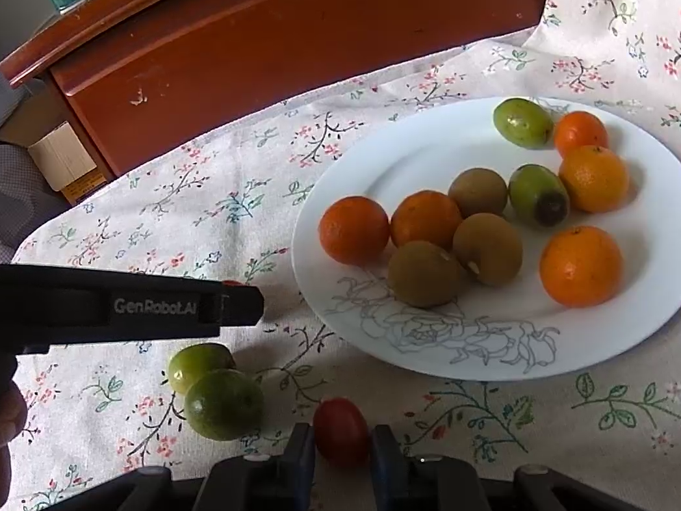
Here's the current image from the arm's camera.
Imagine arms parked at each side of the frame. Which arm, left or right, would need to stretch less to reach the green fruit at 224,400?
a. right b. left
b. left
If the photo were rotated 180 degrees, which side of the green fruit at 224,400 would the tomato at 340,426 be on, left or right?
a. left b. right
a. left
